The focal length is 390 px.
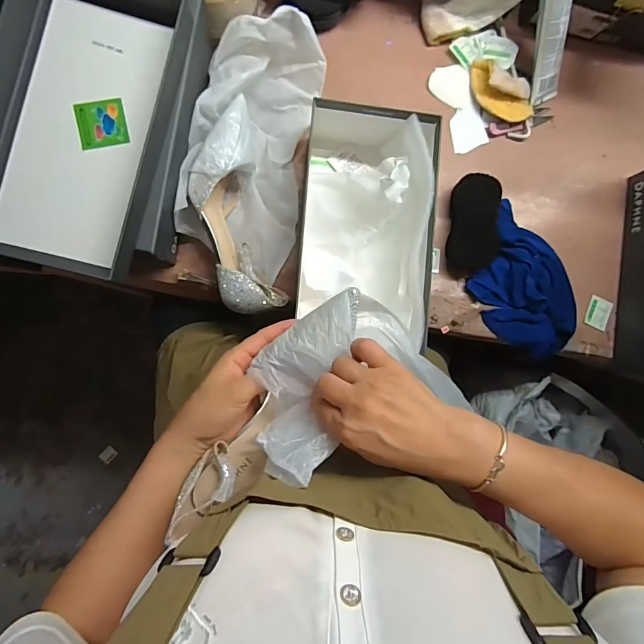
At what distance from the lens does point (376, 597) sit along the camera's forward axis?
0.226 metres

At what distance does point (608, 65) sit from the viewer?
581 millimetres

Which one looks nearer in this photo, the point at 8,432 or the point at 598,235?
the point at 598,235

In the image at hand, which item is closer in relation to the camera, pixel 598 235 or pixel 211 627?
pixel 211 627

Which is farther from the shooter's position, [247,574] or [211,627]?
[247,574]

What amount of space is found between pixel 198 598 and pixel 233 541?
0.036 m

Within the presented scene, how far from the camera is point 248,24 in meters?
0.459

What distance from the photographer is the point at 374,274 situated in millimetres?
525

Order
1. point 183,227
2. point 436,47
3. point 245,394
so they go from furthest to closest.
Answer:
1. point 436,47
2. point 183,227
3. point 245,394

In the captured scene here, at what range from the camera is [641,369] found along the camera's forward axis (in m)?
0.533

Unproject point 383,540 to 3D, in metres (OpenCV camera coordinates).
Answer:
(0.040, 0.144, 0.261)

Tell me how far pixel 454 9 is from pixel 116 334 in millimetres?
1197

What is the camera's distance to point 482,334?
0.555 m

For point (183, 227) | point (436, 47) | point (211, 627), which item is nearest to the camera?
point (211, 627)

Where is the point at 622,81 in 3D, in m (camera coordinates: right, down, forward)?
(0.446, -0.356, 0.586)

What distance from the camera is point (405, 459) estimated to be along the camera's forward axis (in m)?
0.302

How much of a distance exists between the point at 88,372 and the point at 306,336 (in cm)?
113.1

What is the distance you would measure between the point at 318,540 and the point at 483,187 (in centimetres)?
47.7

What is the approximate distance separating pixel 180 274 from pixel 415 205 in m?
0.319

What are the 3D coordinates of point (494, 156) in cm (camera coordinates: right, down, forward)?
(25.1, -24.0, 57.4)

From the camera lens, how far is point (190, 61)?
0.449 meters

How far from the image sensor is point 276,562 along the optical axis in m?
0.238

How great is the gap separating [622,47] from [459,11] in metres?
0.256
